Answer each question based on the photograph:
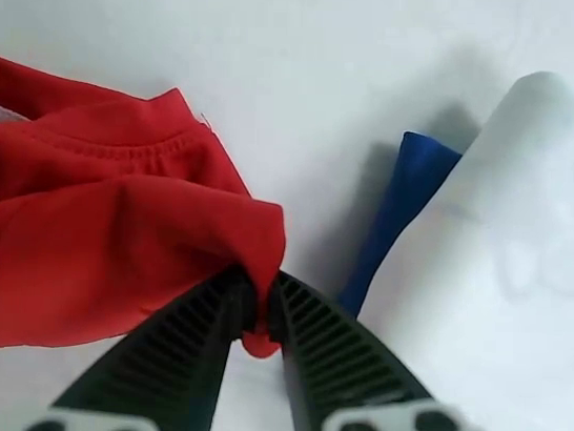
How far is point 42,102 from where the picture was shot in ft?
0.53

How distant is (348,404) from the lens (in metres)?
0.08

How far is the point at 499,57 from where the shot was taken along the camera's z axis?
195mm

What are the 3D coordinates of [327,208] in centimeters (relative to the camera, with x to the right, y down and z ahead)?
(1.6, -0.3, 18.9)

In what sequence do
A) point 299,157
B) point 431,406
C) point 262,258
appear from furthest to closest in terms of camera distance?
point 299,157 > point 262,258 > point 431,406

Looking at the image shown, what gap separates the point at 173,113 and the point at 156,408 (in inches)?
4.37

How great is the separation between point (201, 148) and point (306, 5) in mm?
71

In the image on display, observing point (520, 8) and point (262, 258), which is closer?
point (262, 258)

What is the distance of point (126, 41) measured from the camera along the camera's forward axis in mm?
175

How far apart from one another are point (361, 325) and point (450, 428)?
3.6 centimetres

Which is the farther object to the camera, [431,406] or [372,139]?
[372,139]

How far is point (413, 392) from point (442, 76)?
14.3 centimetres

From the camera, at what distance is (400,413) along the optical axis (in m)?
0.08

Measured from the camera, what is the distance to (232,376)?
0.616 ft

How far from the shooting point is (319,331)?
0.11m

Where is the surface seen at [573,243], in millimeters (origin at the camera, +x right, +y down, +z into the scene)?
(89, 9, 149)

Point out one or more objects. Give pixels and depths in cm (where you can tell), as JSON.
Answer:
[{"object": "white cloth", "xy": [526, 233], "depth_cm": 14.3}, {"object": "blue shirt", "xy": [400, 207], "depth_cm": 17.3}, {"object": "red shirt", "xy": [126, 233]}]

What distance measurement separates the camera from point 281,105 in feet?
0.60
